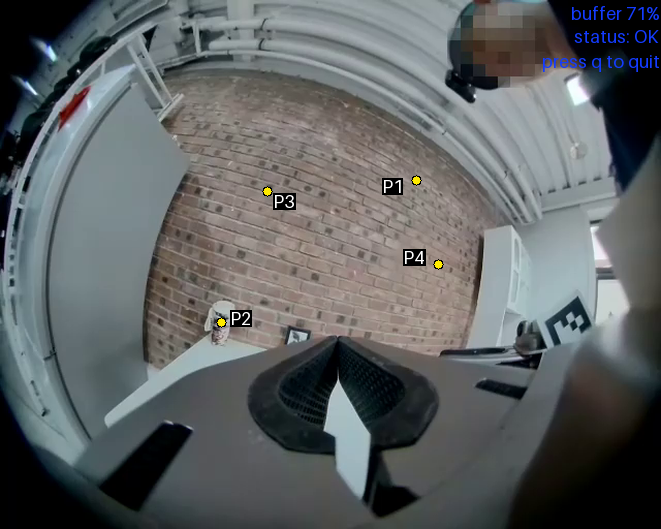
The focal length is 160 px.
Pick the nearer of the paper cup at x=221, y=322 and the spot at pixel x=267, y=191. the paper cup at x=221, y=322
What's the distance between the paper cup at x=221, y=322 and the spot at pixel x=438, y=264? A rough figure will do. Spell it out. one thousand two hundred thirty-four millimetres
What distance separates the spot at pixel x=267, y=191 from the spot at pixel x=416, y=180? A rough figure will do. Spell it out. nine hundred thirty-four millimetres
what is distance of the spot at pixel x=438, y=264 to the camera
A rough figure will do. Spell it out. nine hundred thirty-seven millimetres
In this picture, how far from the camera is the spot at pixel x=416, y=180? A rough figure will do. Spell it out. nine hundred twenty-six millimetres
